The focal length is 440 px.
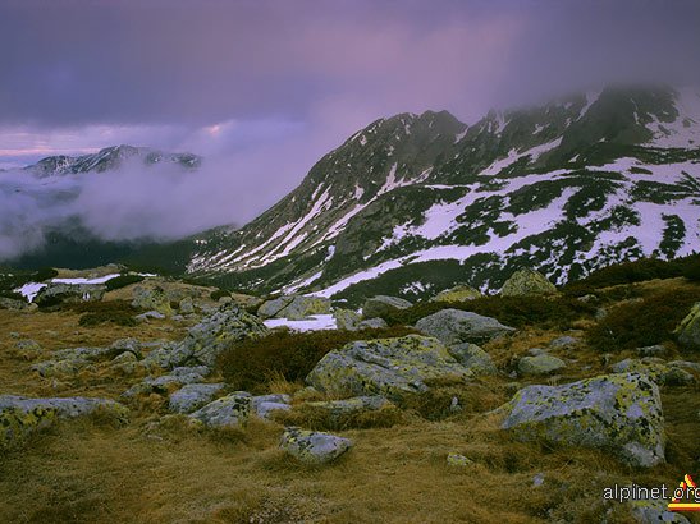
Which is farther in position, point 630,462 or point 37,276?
point 37,276

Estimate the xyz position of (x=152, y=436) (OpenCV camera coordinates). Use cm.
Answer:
(-401, 356, 879)

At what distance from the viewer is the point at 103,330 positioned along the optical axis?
79.6 ft

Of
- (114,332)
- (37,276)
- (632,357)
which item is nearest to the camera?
(632,357)

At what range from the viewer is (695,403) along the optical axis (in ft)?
30.2

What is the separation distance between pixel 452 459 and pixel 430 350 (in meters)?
6.08

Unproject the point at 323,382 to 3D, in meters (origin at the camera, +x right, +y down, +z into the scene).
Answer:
(-0.73, 3.26, 11.74)

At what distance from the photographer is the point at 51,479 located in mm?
6872

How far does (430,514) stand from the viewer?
5797mm

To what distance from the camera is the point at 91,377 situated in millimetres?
14176

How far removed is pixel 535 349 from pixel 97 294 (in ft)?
133

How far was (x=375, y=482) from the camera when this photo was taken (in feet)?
21.9

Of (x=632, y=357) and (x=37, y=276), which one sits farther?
(x=37, y=276)

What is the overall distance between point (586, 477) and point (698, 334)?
9.48m

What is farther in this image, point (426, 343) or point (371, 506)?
point (426, 343)

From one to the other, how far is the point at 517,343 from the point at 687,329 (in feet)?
17.8

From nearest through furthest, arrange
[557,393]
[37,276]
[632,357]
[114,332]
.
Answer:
[557,393], [632,357], [114,332], [37,276]

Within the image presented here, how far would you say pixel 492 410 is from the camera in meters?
9.55

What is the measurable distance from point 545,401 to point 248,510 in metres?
5.45

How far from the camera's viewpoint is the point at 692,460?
7129 millimetres

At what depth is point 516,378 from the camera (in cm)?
1293

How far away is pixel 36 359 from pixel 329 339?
456 inches

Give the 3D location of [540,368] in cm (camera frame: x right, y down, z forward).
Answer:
(560, 315, 1299)
